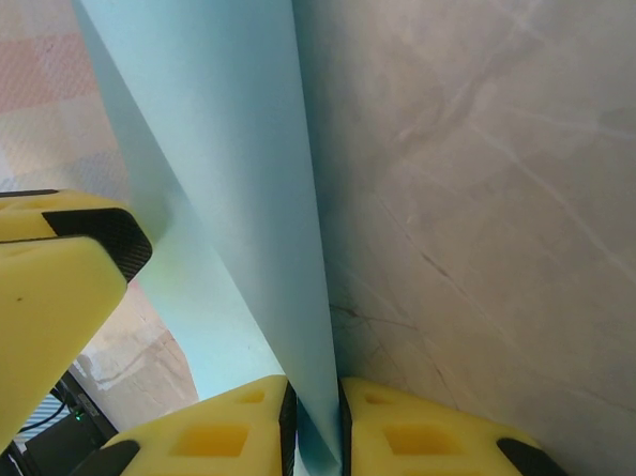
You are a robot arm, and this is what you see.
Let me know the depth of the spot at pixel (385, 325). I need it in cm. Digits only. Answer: 7.5
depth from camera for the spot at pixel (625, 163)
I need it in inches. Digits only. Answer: 1.6
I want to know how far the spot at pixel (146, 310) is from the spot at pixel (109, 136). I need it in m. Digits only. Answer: 0.078
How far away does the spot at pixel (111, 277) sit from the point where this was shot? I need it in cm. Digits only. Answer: 8.8
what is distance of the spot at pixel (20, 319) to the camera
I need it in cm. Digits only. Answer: 7.5
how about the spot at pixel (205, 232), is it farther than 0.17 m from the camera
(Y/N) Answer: N
